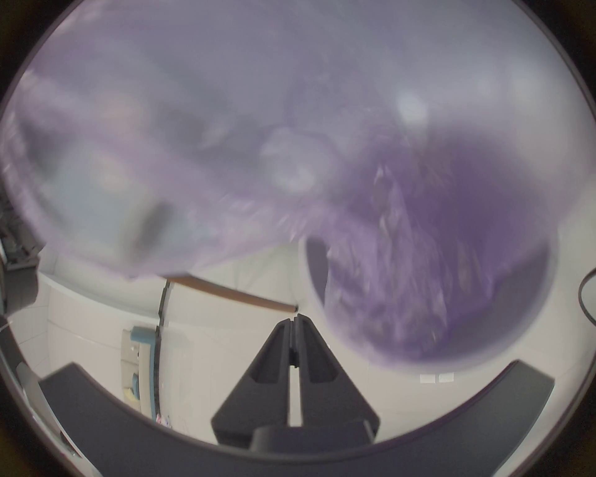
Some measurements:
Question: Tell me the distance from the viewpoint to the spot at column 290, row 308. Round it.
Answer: 41 cm

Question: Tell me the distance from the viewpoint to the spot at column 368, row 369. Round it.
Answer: 25 cm

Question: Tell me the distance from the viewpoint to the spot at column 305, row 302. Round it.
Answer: 42 cm

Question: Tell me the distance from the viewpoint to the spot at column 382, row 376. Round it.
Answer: 23 cm

